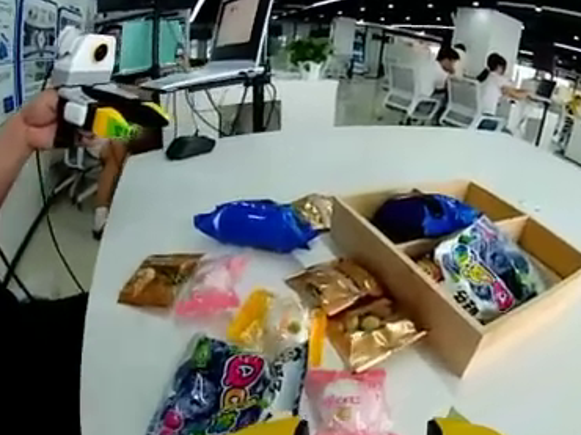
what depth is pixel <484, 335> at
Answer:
16.1 centimeters
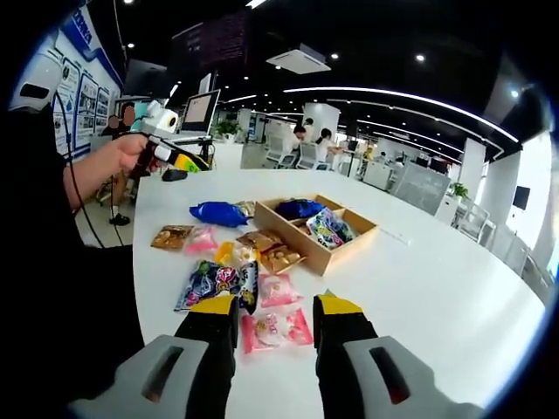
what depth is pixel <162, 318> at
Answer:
15.3 centimeters
